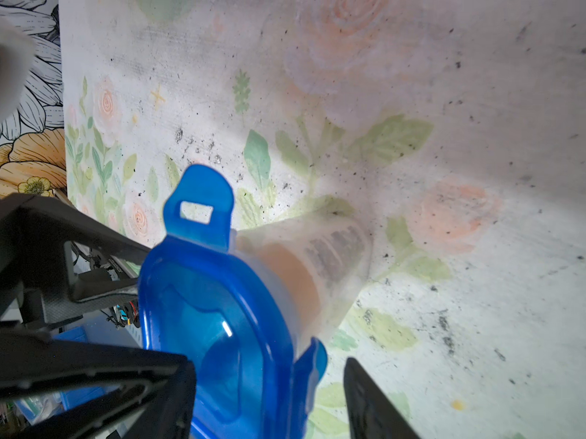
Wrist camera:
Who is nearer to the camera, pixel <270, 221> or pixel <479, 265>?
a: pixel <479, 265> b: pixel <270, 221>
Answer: a: pixel <479, 265>
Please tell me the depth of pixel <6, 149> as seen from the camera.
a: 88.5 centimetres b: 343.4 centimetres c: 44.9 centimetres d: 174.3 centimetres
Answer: c: 44.9 centimetres
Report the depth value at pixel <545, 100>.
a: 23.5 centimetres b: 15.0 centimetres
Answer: b: 15.0 centimetres
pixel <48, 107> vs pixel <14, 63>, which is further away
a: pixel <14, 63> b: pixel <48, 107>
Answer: b: pixel <48, 107>
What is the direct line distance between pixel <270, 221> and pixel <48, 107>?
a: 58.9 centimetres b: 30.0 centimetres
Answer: a: 58.9 centimetres
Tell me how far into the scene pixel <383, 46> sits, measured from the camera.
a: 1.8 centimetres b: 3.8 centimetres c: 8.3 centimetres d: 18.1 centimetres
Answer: d: 18.1 centimetres
